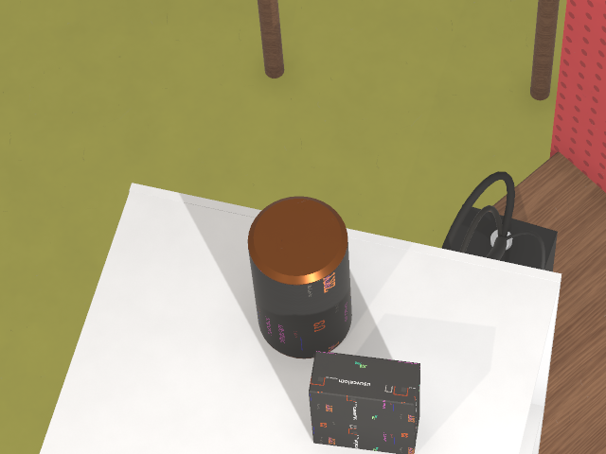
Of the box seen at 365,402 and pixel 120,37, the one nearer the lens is the box seen at 365,402.
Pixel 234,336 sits 1.56 m from the camera.
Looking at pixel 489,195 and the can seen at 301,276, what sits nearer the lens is the can seen at 301,276.
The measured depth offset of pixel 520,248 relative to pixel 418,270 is 0.57 m.
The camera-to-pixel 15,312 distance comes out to 3.02 m.
